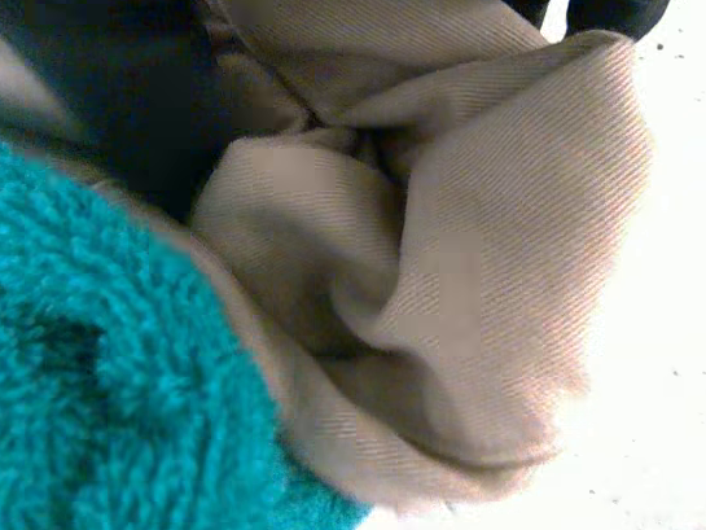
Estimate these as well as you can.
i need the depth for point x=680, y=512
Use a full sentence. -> The camera is separated from point x=680, y=512 by 48.0cm.
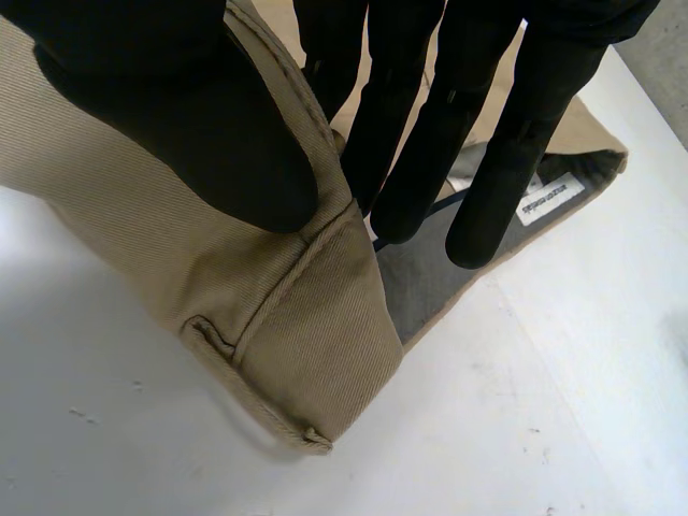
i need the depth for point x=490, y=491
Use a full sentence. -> The camera is separated from point x=490, y=491 by 18.0cm.
